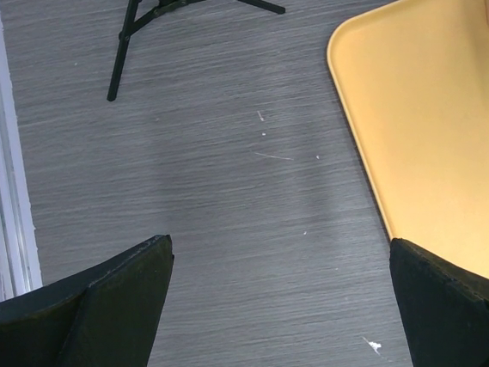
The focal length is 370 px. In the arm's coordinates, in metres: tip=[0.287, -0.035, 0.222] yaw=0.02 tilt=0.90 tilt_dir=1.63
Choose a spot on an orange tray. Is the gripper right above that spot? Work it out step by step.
Orange tray: pixel (487, 135)
Spot straight below the gripper: (293, 224)
Gap right in the image: about 0.182 m
Gap up in the image: about 0.083 m
Image right, in the arm's axes = (cos(yaw), sin(yaw)) = (cos(0.02), sin(0.02)) = (1.000, 0.020)
Image up, in the arm's axes = (-sin(yaw), cos(yaw)) = (-0.020, 1.000)
Move = gap right * image right + gap up * image up = 0.182 * (1.000, 0.020) + 0.083 * (-0.020, 1.000) = (0.180, 0.087) m
Goal = tip + move = (0.287, -0.035) + (0.180, 0.087) = (0.467, 0.052) m
Length of the move = sqrt(0.180^2 + 0.087^2) = 0.200 m
Lined up (within 0.02 m)? 0.200 >= 0.02, so no
